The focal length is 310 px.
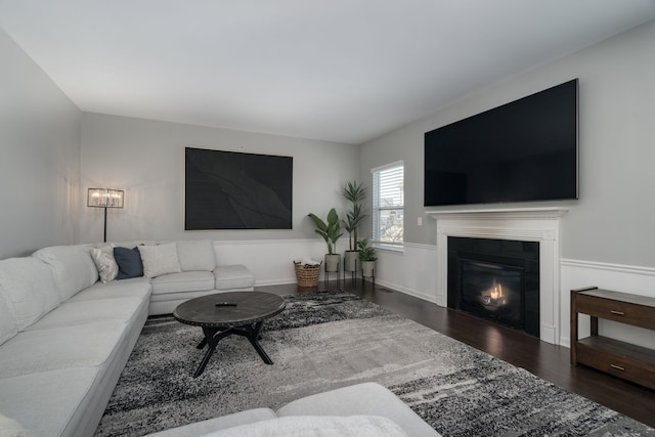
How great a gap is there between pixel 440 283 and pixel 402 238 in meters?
1.06

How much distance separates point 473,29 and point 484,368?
264 centimetres

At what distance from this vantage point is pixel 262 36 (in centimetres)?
255

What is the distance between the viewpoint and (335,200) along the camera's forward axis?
5.96 metres

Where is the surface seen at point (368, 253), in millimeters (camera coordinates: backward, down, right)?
(-5496, 620, 739)

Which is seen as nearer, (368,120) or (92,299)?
(92,299)

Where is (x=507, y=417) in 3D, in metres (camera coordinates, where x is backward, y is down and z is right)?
(-1.77, 1.14, 1.03)

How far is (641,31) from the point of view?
2.39 m

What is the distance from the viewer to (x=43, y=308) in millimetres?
2174

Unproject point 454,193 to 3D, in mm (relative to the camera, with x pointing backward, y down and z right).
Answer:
(-3963, -316, 1637)

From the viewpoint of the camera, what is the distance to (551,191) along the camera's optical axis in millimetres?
2902

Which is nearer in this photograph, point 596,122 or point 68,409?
point 68,409

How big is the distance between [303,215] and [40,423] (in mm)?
4687

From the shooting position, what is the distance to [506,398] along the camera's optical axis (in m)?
1.95

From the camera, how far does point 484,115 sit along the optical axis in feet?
11.7

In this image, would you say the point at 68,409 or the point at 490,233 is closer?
the point at 68,409

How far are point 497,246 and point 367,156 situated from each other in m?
3.09

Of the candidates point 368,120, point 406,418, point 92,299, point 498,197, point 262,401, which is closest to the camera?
point 406,418

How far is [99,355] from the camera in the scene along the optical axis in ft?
5.37

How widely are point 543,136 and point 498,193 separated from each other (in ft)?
2.32

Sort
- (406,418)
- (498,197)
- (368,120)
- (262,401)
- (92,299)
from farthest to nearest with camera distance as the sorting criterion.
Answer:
(368,120)
(498,197)
(92,299)
(262,401)
(406,418)

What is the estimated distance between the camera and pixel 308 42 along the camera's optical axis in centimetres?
263

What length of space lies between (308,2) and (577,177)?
2671 millimetres
